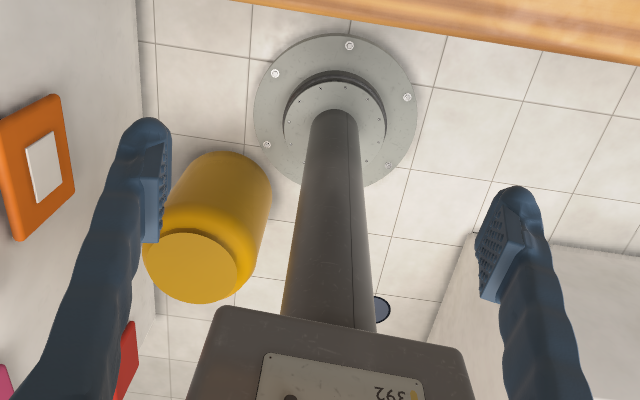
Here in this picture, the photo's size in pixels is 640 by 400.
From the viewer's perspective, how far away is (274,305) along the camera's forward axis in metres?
1.938

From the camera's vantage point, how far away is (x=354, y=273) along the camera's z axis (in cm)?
68.7

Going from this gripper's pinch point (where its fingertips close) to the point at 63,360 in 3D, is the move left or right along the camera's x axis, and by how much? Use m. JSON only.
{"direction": "left", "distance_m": 0.050}

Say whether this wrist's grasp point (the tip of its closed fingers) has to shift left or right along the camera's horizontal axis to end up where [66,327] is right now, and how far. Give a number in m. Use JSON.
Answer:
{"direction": "left", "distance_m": 0.053}

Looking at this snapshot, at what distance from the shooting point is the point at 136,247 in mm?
123

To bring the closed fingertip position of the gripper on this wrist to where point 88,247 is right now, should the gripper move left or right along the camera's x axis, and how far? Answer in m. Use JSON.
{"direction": "left", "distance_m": 0.059}

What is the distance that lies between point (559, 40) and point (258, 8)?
3.354 ft

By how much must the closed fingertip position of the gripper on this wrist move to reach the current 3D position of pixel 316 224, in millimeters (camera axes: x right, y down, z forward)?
(-11, 50, 616)

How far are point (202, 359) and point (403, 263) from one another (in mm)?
1410

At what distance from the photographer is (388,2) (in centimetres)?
49.0

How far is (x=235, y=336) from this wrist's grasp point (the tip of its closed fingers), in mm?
367

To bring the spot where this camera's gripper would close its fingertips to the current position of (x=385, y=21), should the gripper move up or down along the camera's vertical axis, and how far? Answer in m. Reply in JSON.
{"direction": "up", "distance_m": 0.199}

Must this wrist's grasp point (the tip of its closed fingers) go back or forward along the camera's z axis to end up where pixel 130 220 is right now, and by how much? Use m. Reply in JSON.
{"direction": "back", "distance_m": 0.059}

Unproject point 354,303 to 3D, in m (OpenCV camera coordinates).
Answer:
(0.049, 0.148, 0.628)

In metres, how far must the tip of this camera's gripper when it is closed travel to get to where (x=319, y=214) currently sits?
0.643

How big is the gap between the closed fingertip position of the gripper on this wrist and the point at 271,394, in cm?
33.5

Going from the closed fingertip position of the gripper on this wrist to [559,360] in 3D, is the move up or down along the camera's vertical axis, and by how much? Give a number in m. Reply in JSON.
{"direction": "down", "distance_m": 0.043}

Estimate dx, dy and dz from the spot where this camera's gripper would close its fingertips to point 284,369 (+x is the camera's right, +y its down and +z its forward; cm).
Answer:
(-4.2, 18.6, 29.1)

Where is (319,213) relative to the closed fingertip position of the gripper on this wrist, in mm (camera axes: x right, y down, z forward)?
(-6, 31, 645)

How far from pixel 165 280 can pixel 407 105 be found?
0.916m
